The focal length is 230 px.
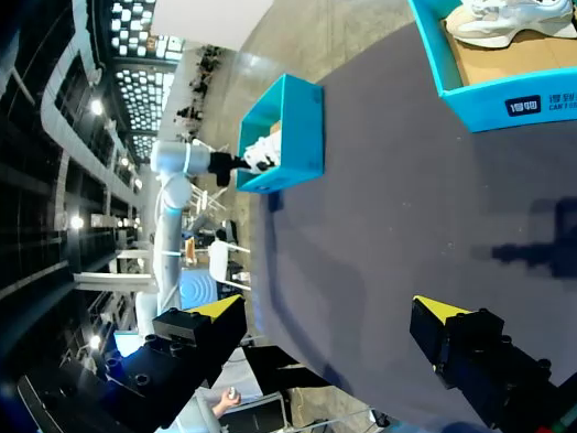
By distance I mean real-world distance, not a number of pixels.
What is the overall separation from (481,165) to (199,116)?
8.054m

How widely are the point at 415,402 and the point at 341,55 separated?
92.84 inches

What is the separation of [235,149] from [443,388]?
14.128 ft

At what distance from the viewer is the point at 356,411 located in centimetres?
141.2

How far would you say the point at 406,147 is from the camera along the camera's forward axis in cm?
40.4

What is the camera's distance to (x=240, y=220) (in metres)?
3.635

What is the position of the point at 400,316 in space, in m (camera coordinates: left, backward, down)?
(-0.222, -0.405, 0.210)

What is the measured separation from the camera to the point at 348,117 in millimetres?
554

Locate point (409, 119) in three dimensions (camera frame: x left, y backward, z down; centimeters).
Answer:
(-23.9, -39.7, -20.2)

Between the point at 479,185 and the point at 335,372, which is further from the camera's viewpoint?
the point at 335,372

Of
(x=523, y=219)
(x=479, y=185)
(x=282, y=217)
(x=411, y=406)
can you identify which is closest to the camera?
(x=523, y=219)

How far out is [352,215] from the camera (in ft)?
1.760

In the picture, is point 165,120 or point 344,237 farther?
point 165,120

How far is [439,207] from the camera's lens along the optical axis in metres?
0.344

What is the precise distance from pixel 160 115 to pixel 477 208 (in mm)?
8489

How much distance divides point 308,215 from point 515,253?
0.552 metres

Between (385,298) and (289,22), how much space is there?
13.355 feet

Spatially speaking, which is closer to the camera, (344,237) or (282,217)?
(344,237)

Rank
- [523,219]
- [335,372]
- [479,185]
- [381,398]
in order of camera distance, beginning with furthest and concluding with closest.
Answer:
1. [335,372]
2. [381,398]
3. [479,185]
4. [523,219]

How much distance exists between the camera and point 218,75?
6073 millimetres

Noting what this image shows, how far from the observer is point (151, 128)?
6556mm

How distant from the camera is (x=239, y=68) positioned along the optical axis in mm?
4688

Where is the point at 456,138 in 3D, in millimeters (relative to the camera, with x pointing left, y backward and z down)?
(-287, -310, -141)
